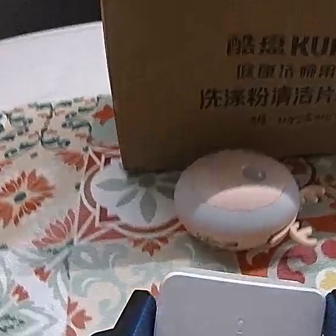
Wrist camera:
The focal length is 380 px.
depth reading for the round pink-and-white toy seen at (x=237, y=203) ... 186mm
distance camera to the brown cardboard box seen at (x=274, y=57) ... 206mm
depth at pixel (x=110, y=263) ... 200mm
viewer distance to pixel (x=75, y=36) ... 543mm
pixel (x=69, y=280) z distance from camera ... 193mm
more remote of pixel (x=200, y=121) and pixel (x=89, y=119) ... Pixel (x=89, y=119)
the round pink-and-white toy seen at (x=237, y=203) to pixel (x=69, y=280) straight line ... 99mm
